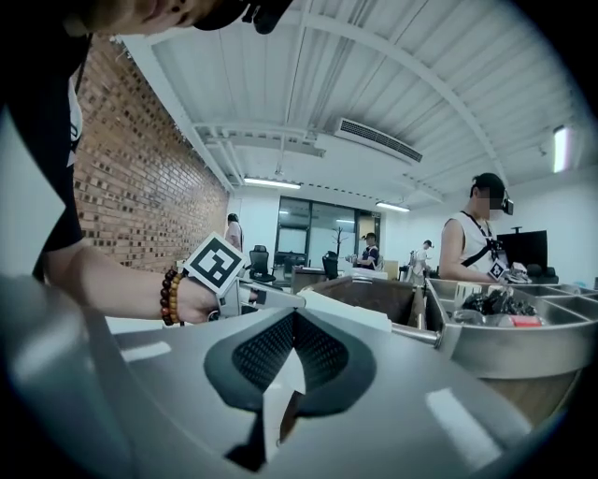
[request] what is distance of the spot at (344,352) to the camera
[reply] 59 millimetres
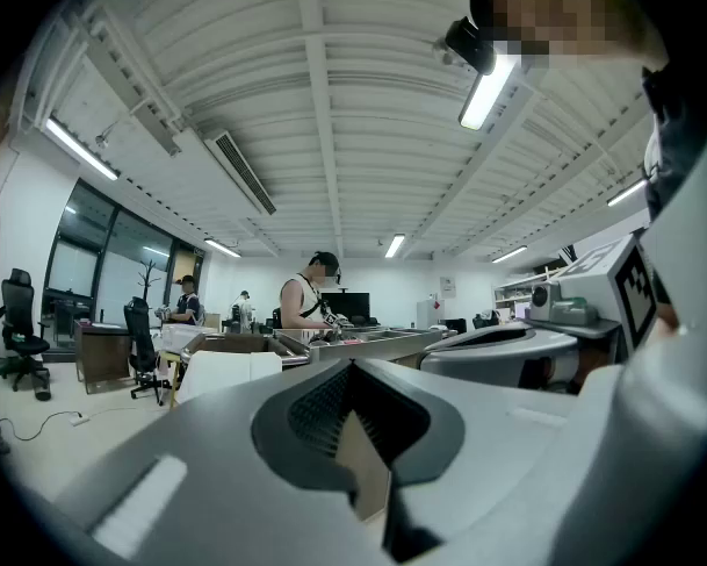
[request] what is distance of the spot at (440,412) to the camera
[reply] 57 millimetres
